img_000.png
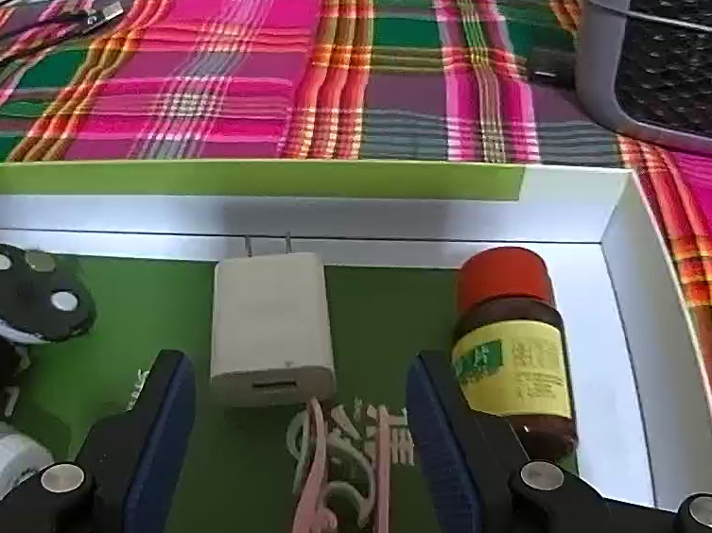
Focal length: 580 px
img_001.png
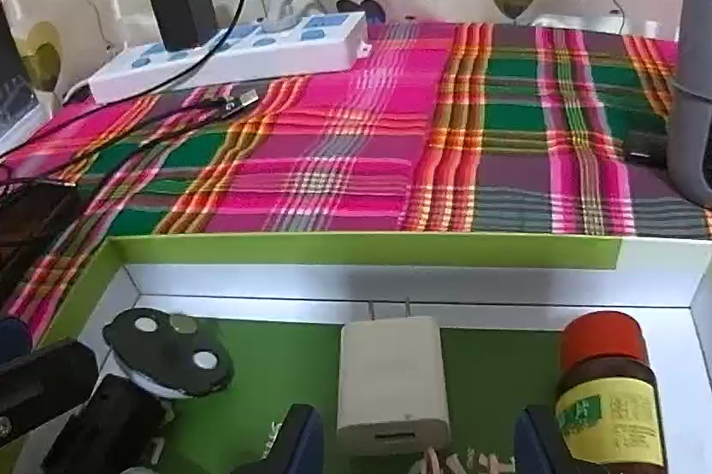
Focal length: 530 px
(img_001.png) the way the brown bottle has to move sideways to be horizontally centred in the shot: left.
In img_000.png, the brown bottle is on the right.
